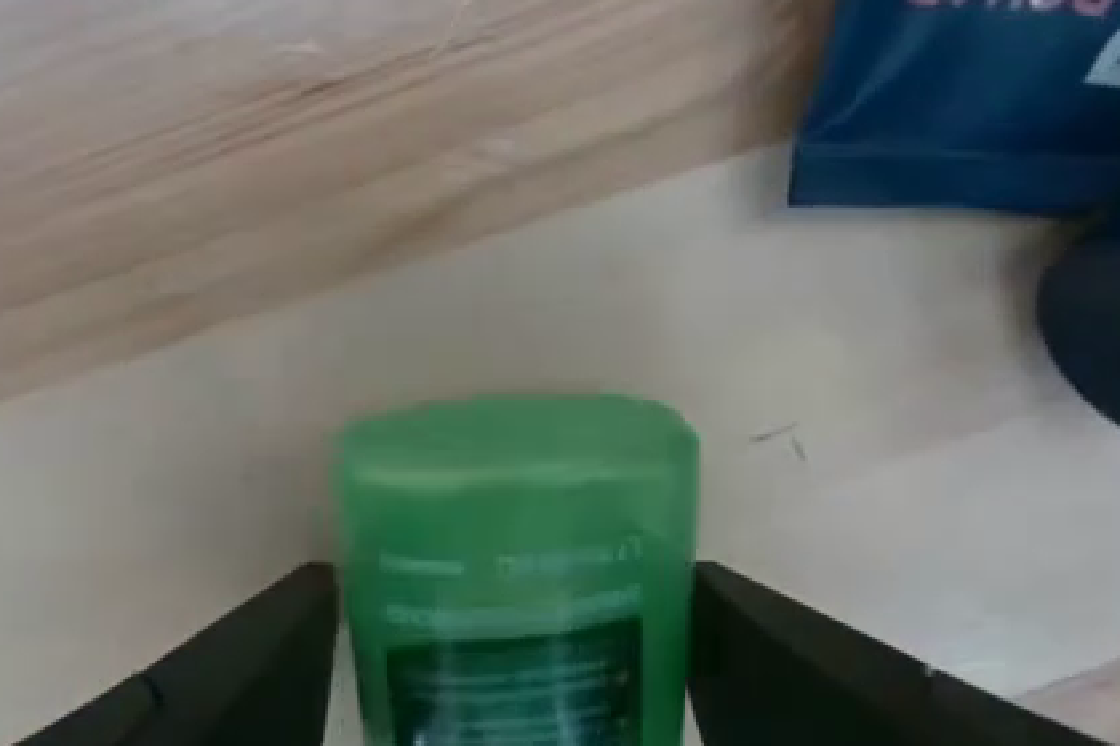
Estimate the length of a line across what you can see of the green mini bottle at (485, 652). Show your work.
Real size ≈ 3.5 cm
Edges: (356, 652), (686, 652)
Apparent size = 686 - 356 = 330 px
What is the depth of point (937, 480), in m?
0.110
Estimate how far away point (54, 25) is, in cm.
8.1
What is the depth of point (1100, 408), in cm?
9.6
